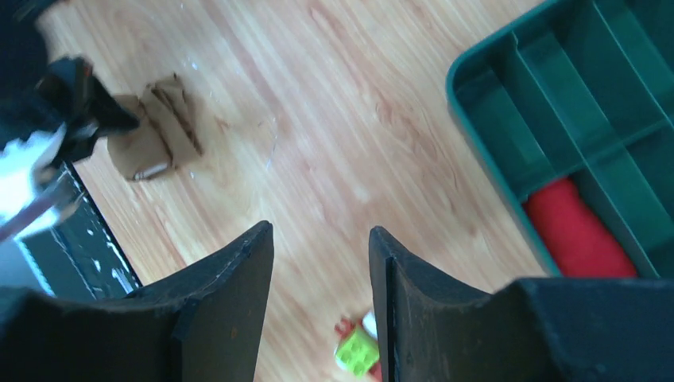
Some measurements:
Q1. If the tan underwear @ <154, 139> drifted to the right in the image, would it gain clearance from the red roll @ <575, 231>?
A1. no

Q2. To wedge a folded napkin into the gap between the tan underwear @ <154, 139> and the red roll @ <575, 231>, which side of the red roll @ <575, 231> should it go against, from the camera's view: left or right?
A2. left

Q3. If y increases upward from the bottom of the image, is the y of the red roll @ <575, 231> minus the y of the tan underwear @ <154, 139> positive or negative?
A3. negative

